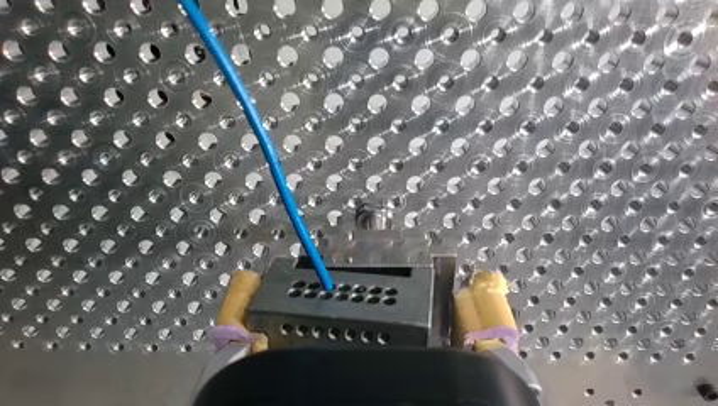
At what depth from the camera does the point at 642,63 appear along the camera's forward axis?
22.8 centimetres

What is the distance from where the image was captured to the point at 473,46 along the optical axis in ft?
0.73

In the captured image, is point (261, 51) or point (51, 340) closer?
point (261, 51)

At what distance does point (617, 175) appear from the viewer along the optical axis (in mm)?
253

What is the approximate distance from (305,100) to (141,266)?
0.433ft

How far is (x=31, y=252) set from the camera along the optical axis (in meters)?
0.28

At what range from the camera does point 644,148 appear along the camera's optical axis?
0.25 m

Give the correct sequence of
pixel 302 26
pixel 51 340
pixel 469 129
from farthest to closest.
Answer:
1. pixel 51 340
2. pixel 469 129
3. pixel 302 26

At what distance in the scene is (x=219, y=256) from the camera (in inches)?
10.87

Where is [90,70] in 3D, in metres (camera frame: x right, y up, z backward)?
(-0.121, 0.066, -0.230)

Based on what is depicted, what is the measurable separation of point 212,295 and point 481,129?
0.17 m

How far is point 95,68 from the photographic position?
229mm

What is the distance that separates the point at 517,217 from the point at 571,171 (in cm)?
3.4

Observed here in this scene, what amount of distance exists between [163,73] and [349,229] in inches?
4.55

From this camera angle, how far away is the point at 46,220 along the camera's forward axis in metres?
0.27

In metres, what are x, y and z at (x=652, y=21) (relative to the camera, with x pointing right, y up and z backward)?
(0.125, 0.084, -0.219)

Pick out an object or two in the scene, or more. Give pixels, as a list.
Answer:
- blue cable (254, 127)
- black connector (339, 313)

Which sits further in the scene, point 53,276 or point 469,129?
point 53,276
